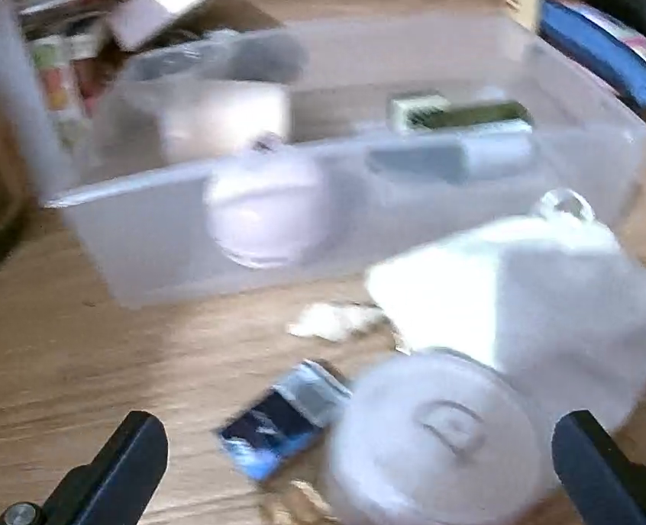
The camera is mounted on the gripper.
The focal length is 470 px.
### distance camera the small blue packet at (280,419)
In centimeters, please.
16.4 cm, roughly.

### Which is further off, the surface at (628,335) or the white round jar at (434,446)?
The surface at (628,335) is more distant.

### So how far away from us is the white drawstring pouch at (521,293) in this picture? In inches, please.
Looks like 6.0 in.

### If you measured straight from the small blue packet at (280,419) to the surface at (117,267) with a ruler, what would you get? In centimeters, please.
It comes to 9.9 cm.

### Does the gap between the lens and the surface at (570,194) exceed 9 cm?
yes

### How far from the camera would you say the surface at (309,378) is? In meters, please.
Roughly 0.177 m.

